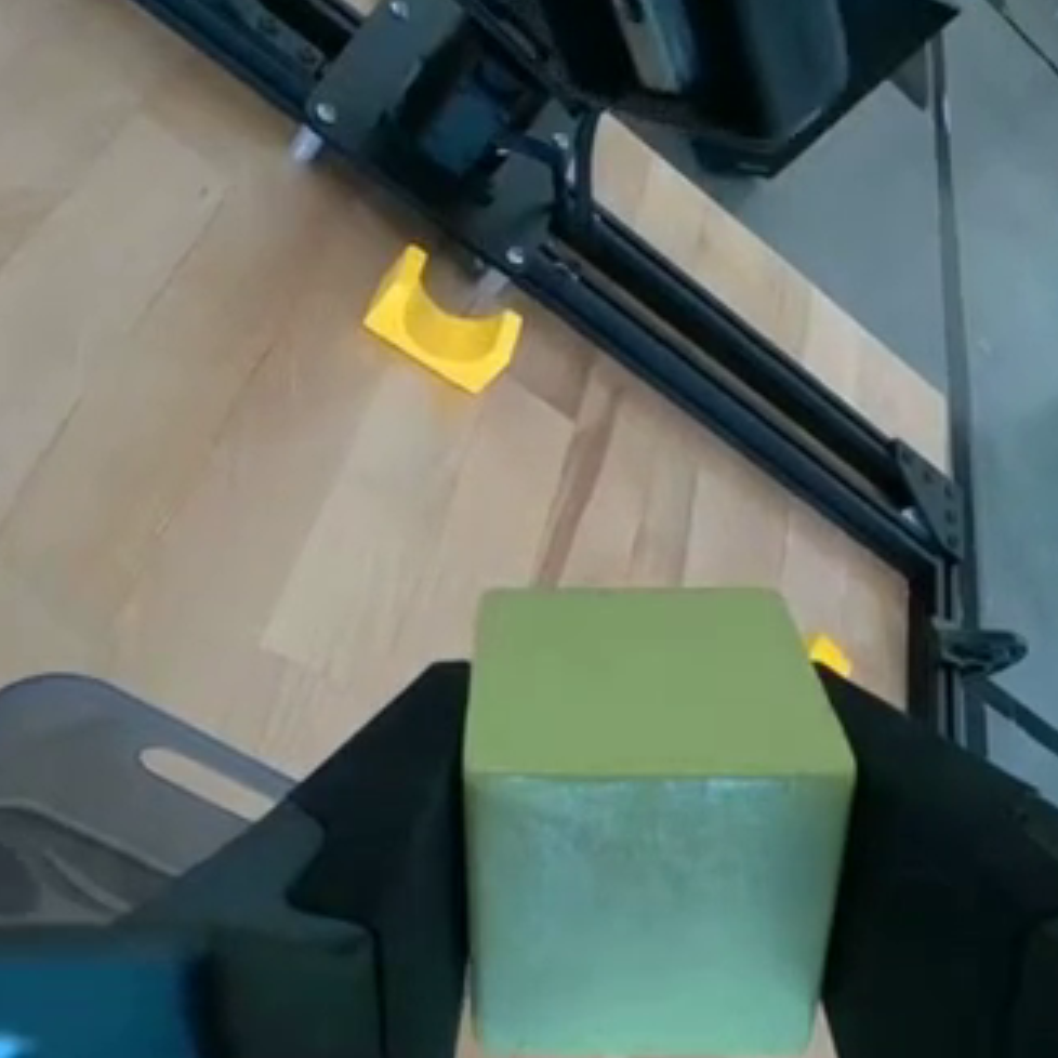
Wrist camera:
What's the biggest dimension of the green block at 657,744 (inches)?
1.7

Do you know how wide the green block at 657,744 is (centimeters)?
3.0

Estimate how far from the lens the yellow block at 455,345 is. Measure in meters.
0.477

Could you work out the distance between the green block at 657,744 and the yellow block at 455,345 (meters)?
0.407

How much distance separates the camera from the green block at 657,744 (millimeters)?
87

